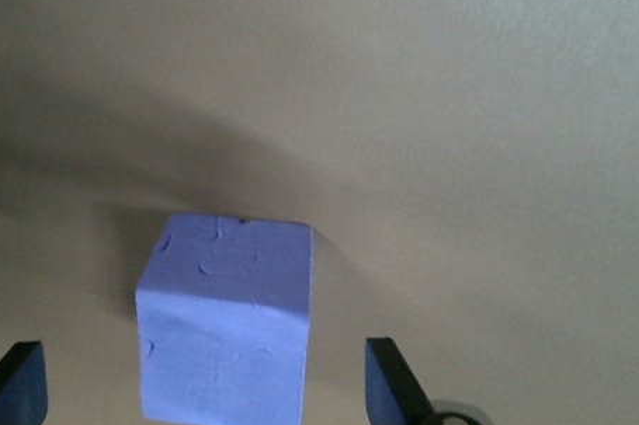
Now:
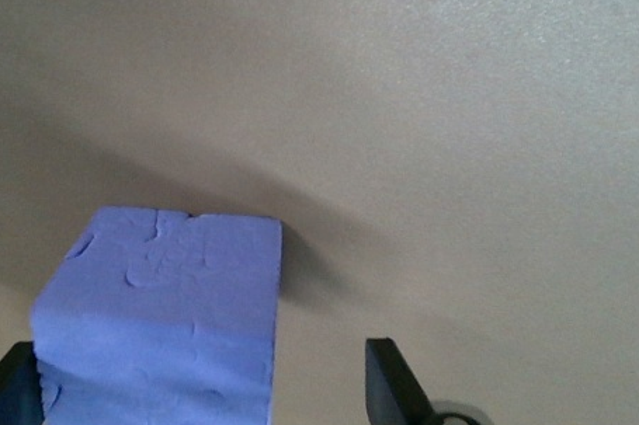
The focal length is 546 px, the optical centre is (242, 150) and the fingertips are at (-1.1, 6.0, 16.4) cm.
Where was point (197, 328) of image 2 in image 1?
[255, 305]
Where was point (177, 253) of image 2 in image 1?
[235, 250]
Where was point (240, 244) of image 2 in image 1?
[282, 244]
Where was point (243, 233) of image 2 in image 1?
[283, 235]
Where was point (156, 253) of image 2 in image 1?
[220, 250]
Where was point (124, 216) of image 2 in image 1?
[192, 221]
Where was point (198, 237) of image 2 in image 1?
[250, 238]
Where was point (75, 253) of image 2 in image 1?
[159, 248]
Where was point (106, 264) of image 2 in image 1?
[183, 257]
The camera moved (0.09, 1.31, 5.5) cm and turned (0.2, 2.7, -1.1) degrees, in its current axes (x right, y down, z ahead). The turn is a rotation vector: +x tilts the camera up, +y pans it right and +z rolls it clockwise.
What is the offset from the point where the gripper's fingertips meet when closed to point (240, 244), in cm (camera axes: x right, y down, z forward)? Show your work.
Match in image 1: (282, 244)
Lens distortion: too large to triangulate
Estimated depth ≈ 15.9 cm
Right of the camera = (x - centre x) × depth / focal length = (240 - 242) × 15.9 / 546 = -0.1 cm
Down from the camera = (y - centre y) × depth / focal length = (244 - 150) × 15.9 / 546 = 2.7 cm
From the fingertips = (right, down, depth) - fingertips = (-0.1, 2.7, 15.9) - (-1.1, 6.0, 16.4) = (1.0, -3.3, -0.5) cm
Between the fingers? no
